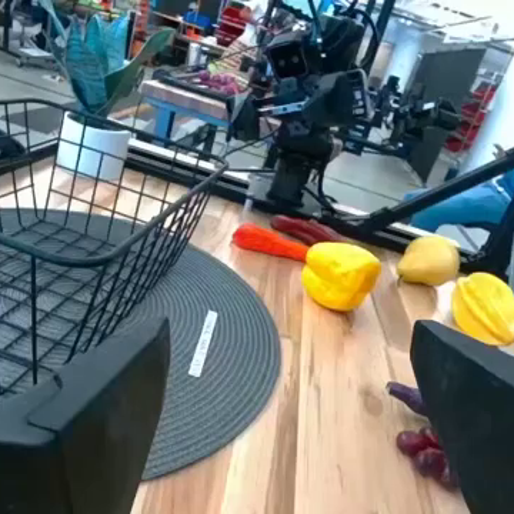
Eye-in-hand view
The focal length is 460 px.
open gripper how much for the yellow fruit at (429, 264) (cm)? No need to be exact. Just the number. 8
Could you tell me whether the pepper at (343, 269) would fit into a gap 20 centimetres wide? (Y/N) Y
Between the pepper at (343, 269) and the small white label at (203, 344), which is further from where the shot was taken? pepper
